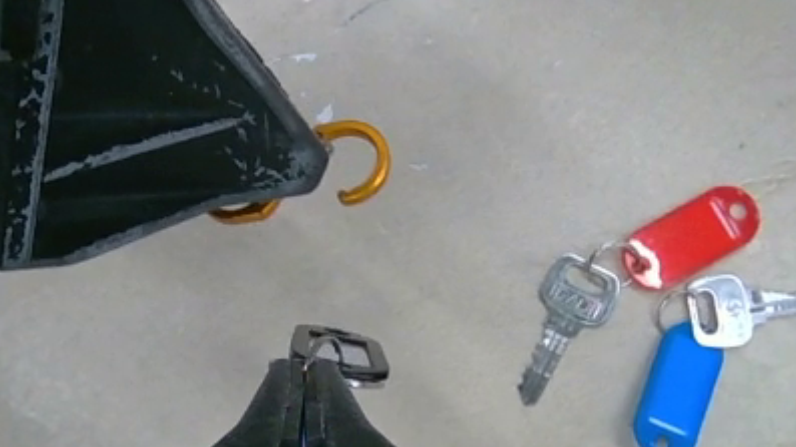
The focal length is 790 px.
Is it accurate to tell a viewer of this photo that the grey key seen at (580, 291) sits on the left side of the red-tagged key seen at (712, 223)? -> Yes.
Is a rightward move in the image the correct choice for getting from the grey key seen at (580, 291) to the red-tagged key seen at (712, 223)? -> Yes.
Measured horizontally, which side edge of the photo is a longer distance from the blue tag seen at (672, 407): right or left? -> Left.
